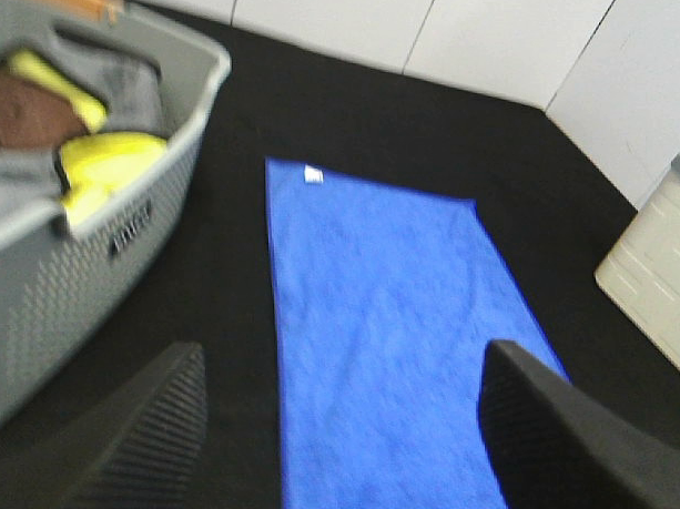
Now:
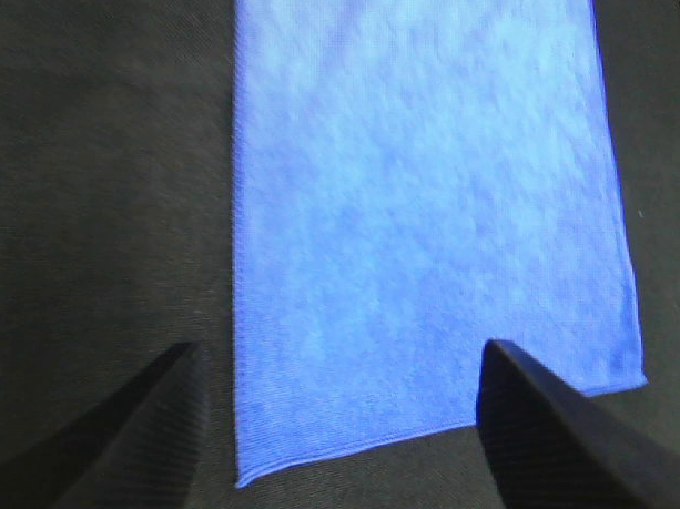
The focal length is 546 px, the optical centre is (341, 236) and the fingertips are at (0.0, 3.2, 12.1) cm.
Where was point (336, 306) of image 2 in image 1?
out of view
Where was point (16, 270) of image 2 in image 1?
out of view
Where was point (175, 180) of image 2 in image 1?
[244, 474]
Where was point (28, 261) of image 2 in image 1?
out of view
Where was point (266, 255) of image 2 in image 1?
out of view
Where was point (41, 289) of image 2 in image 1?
out of view
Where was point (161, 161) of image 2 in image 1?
[234, 463]
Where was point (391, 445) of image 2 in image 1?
out of view
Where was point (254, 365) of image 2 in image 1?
out of view
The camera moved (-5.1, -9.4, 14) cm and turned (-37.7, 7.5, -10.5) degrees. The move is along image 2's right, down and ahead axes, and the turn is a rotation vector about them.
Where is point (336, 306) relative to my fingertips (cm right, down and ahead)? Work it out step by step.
In image 1: out of view, so can't triangulate
Depth ≈ 29.0 cm
Right of the camera = (x - centre x) × depth / focal length = (336 - 341) × 29.0 / 546 = -0.3 cm
Down from the camera = (y - centre y) × depth / focal length = (306 - 236) × 29.0 / 546 = 3.7 cm
Offset = (right, down, depth) - fingertips = (-0.3, 3.7, 29.0) - (0.0, 3.2, 12.1) = (-0.3, 0.5, 16.9) cm
Is that point where the fingertips would close? no
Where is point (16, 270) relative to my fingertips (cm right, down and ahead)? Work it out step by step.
In image 1: out of view, so can't triangulate
Depth ≈ 21.9 cm
Right of the camera = (x - centre x) × depth / focal length = (16 - 341) × 21.9 / 546 = -13.0 cm
Down from the camera = (y - centre y) × depth / focal length = (270 - 236) × 21.9 / 546 = 1.4 cm
Offset = (right, down, depth) - fingertips = (-13.0, 1.4, 21.9) - (0.0, 3.2, 12.1) = (-13.0, -1.8, 9.8) cm
Is that point where the fingertips would close? no
